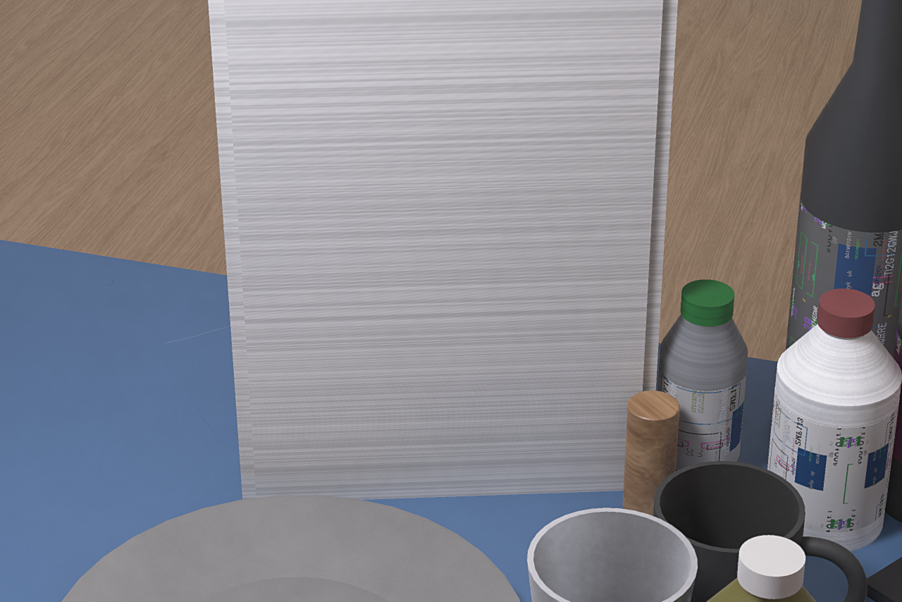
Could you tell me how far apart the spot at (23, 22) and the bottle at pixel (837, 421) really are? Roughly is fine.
Roughly 2.3 metres
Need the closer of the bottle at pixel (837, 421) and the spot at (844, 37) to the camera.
The bottle at pixel (837, 421)
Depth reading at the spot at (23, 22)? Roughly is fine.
Roughly 3.3 metres
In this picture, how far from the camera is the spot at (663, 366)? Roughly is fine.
Roughly 1.2 metres
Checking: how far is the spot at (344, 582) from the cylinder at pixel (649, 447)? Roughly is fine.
Roughly 0.2 metres
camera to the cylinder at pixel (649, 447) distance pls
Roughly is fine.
Roughly 1.2 metres
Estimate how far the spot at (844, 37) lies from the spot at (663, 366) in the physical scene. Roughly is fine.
Roughly 2.1 metres
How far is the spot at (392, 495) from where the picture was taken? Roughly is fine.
Roughly 1.3 metres
